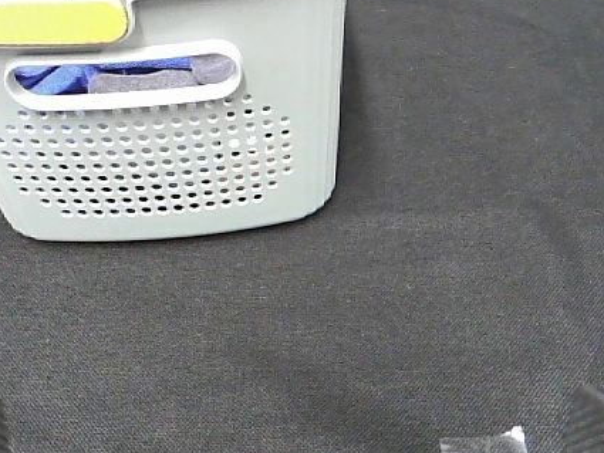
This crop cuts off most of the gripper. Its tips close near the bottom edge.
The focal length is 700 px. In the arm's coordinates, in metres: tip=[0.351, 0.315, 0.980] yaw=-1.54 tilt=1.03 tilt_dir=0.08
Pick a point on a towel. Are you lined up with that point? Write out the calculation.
Towel: at (155, 83)
Going straight down, the gripper lands: below the image
Error right in the image ≈ -0.075 m
Error up in the image ≈ 0.250 m
Image right, in the arm's axes = (cos(yaw), sin(yaw)) = (cos(-1.54), sin(-1.54)) = (0.031, -1.000)
Image up, in the arm's axes = (-sin(yaw), cos(yaw)) = (1.000, 0.031)
Move = error right * image right + error up * image up = -0.075 * (0.031, -1.000) + 0.250 * (1.000, 0.031) = (0.248, 0.083) m
Target = tip + move = (0.351, 0.315) + (0.248, 0.083) = (0.599, 0.398) m
Distance to move = sqrt(0.248^2 + 0.083^2) = 0.262 m
Lined up (within 0.02 m)? 0.262 >= 0.02, so no
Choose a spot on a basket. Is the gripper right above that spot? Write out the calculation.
Basket: at (164, 158)
Going straight down, the gripper lands: below the image
Error right in the image ≈ -0.081 m
Error up in the image ≈ 0.251 m
Image right, in the arm's axes = (cos(yaw), sin(yaw)) = (cos(-1.54), sin(-1.54)) = (0.031, -1.000)
Image up, in the arm's axes = (-sin(yaw), cos(yaw)) = (1.000, 0.031)
Move = error right * image right + error up * image up = -0.081 * (0.031, -1.000) + 0.251 * (1.000, 0.031) = (0.248, 0.089) m
Target = tip + move = (0.351, 0.315) + (0.248, 0.089) = (0.599, 0.404) m
Distance to move = sqrt(0.248^2 + 0.089^2) = 0.263 m
Lined up (within 0.02 m)? 0.263 >= 0.02, so no
